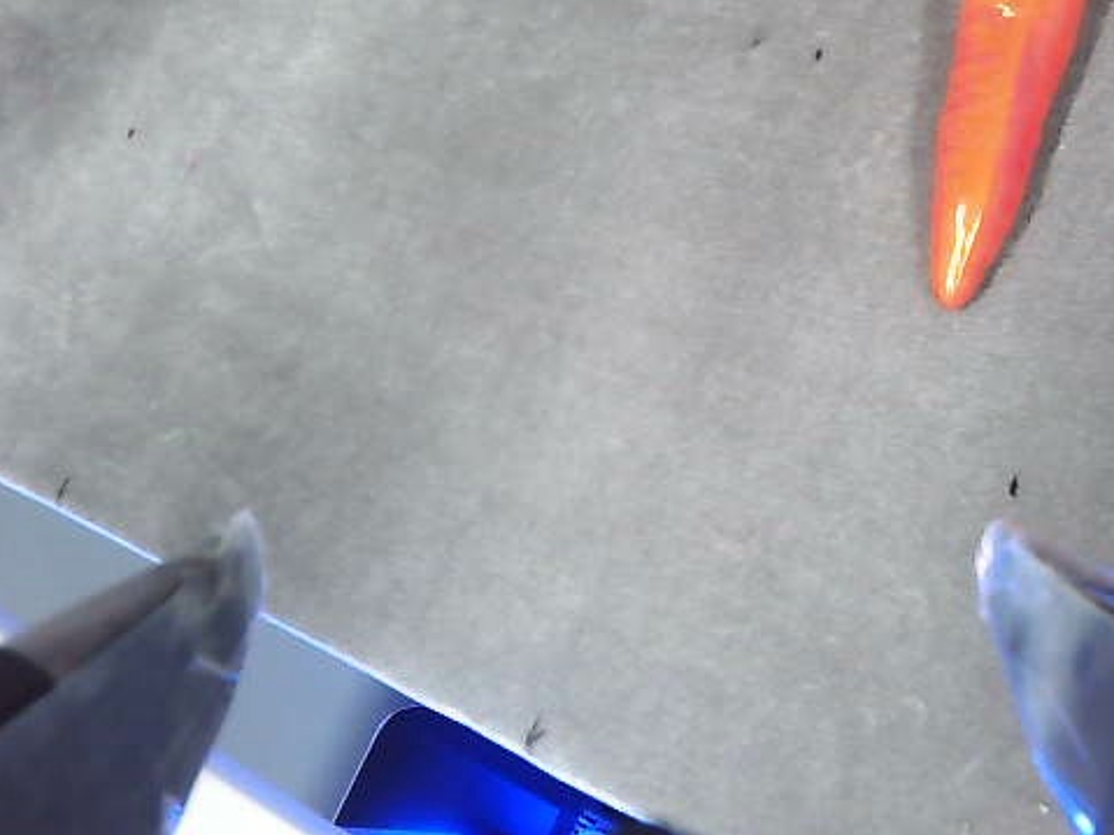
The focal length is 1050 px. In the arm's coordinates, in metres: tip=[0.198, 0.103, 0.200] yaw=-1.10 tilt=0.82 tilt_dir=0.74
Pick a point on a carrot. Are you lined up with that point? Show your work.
Carrot: at (1010, 73)
Spot straight below the gripper: (802, 696)
Offset right in the picture ≈ 0.076 m
Offset up in the picture ≈ 0.173 m
Picture right, in the arm's axes = (cos(yaw), sin(yaw)) = (cos(-1.10), sin(-1.10)) = (0.454, -0.891)
Picture up, in the arm's axes = (-sin(yaw), cos(yaw)) = (0.891, 0.454)
Move = offset right * picture right + offset up * picture up = 0.076 * (0.454, -0.891) + 0.173 * (0.891, 0.454) = (0.189, 0.011) m
New position = tip + move = (0.198, 0.103) + (0.189, 0.011) = (0.387, 0.114) m
Length of the move = sqrt(0.189^2 + 0.011^2) = 0.189 m
Lined up (within 0.02 m)? 0.189 >= 0.02, so no
